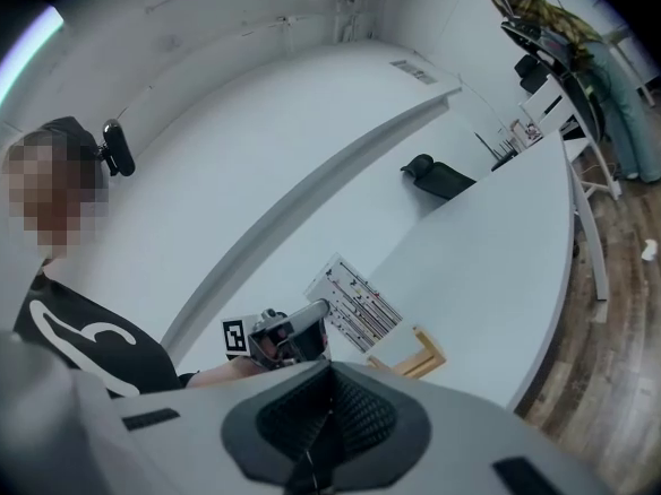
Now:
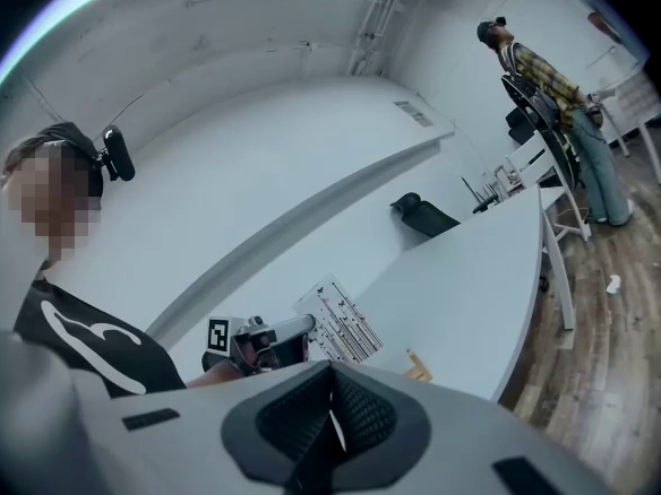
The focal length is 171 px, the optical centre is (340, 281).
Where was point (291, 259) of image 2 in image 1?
[301, 239]
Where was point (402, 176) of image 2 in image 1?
[411, 138]
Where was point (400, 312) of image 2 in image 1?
[414, 283]
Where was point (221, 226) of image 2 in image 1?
[227, 216]
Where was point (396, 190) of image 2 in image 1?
[406, 153]
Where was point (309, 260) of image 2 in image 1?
[320, 238]
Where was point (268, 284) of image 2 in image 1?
[282, 267]
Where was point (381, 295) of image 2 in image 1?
[397, 267]
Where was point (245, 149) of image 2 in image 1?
[239, 136]
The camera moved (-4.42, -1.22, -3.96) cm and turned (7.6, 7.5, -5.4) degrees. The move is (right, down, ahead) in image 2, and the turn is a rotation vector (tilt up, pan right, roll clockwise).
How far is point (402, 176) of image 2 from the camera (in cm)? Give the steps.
Same point in image 1: (411, 138)
Lens distortion: too large to triangulate
Estimated depth ≈ 138.7 cm
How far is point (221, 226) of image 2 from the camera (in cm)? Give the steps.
Same point in image 1: (227, 216)
Lens distortion: too large to triangulate
Estimated depth ≈ 85.9 cm
